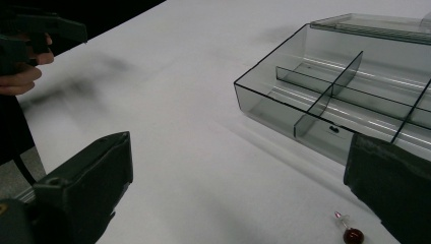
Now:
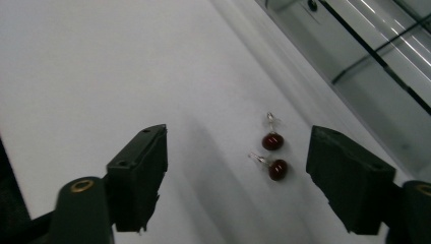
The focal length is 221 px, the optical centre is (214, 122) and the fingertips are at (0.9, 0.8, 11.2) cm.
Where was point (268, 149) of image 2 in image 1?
out of view
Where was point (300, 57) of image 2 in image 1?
[335, 163]
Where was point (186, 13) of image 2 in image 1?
[235, 154]
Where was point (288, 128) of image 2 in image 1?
[357, 221]
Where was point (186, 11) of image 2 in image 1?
[235, 153]
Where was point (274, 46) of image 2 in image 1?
[311, 160]
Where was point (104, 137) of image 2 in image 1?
out of view
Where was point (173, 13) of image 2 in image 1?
[226, 156]
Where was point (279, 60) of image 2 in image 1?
[320, 169]
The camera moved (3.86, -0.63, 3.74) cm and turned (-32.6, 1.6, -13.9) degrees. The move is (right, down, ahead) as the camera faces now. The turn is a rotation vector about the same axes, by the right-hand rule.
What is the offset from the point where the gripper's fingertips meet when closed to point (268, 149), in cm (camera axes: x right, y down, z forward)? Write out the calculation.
Same point in image 1: out of view, so can't triangulate
Estimated depth ≈ 11.8 cm
Right of the camera = (x − centre x) × depth / focal length = (268 − 214) × 11.8 / 221 = 2.9 cm
Down from the camera = (y − centre y) × depth / focal length = (149 − 122) × 11.8 / 221 = 1.4 cm
From the fingertips = (right, down, depth) − fingertips = (2.9, 1.4, 11.8) − (0.9, 0.8, 11.2) = (2.0, 0.6, 0.6) cm
Is that point where the fingertips would close? yes
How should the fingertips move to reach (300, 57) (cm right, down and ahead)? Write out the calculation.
Same point in image 1: (335, 163)
Lens distortion: small
Without the rotation = (335, 163) rotated by (32.6, -1.6, 13.9) degrees = (332, 63)
Parallax in x = 332 − 300 = 32 px
Pixels from centre = 332 − 214 = 118 px
Depth = (focal length × move right − pixels from centre × move ahead) / parallax = (221 × 3.86 − 118 × 3.74) / 32 = (853.06 − 441.32) / 32 = 411.74 / 32 = 12.9 cm
Right of the camera = (x − centre x) × depth / focal length = (300 − 214) × 12.9 / 221 = 5.0 cm
Down from the camera = (y − centre y) × depth / focal length = (57 − 122) × 12.9 / 221 = -3.8 cm
From the fingertips = (right, down, depth) − fingertips = (5.0, -3.8, 12.9) − (0.9, 0.8, 11.2) = (4.1, -4.6, 1.7) cm
Is that point where the fingertips would close? no
